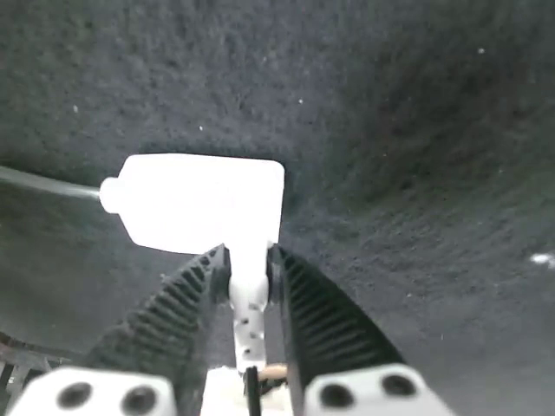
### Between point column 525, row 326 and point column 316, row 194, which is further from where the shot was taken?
point column 525, row 326

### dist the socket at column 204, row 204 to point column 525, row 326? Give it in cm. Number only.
16.4

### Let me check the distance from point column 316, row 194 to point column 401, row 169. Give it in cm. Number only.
2.8

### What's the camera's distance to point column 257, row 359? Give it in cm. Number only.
13.4

